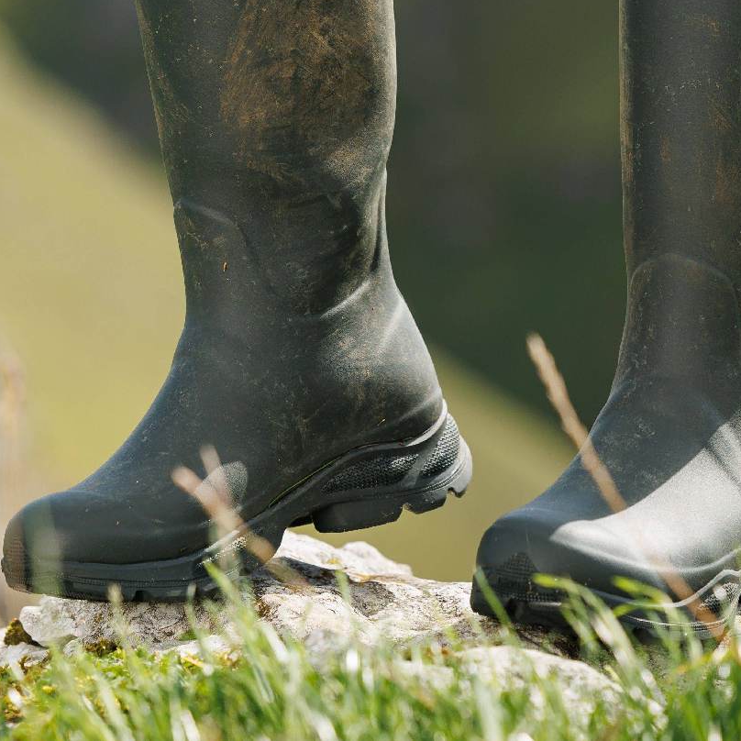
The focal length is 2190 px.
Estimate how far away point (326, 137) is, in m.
1.035
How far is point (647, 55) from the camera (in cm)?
101.9
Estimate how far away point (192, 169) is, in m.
1.038
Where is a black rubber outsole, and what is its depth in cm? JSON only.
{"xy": [308, 503], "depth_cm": 104.7}
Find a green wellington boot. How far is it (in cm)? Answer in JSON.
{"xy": [258, 146], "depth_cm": 102.4}
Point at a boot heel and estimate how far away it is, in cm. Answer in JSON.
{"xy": [395, 482], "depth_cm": 108.1}
